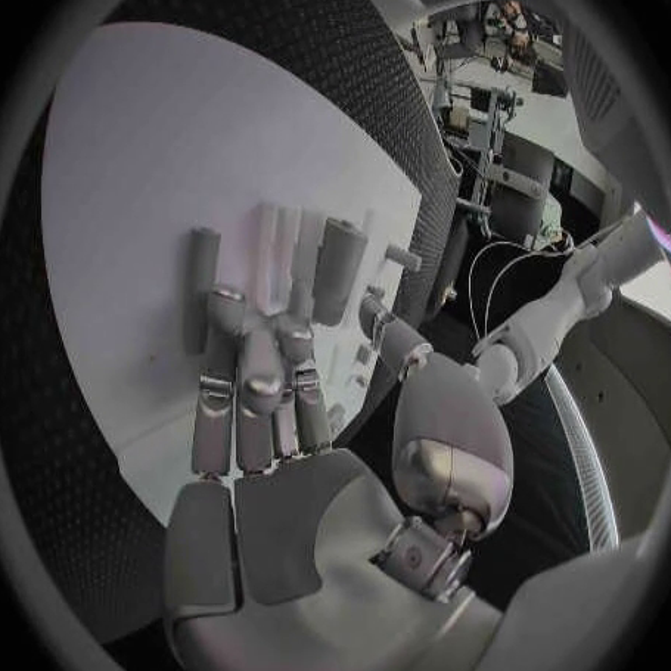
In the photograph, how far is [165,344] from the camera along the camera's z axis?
0.269ft

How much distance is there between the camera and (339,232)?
12.0cm

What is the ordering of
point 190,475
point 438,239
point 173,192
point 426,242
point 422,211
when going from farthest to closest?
point 438,239 → point 426,242 → point 422,211 → point 190,475 → point 173,192

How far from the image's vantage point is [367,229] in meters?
0.190

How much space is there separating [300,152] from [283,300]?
81 millimetres

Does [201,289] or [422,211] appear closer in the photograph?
[201,289]

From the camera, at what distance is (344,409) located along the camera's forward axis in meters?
0.343

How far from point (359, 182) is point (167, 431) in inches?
8.28

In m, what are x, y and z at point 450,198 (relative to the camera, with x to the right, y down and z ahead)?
(0.319, -0.305, 0.447)

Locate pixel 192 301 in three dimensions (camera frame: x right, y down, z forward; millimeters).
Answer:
(-72, -14, 84)

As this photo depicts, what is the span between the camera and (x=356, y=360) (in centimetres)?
29.6

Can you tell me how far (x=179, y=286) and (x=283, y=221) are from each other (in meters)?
0.069

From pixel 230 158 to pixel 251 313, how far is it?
0.075 metres

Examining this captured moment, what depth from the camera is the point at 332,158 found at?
0.400ft

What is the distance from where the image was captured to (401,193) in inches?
8.79

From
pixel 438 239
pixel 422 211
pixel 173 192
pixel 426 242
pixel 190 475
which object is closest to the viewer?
pixel 173 192

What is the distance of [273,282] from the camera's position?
0.416 ft

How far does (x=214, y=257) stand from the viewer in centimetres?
8.0

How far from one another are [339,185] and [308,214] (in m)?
0.036

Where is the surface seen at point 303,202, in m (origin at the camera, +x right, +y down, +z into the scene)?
(-0.021, -0.071, 0.120)

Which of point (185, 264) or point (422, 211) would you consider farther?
point (422, 211)

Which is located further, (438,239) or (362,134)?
(438,239)

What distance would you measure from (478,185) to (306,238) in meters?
1.291
